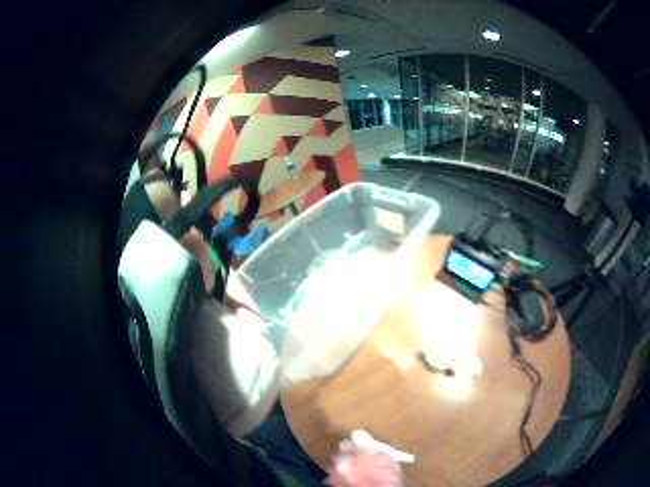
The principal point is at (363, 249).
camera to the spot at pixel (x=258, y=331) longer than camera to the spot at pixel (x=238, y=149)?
nope
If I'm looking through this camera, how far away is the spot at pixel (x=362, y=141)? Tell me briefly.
Around 1.321 m.
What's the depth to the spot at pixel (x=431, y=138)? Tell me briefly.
Maybe 1.627 m.
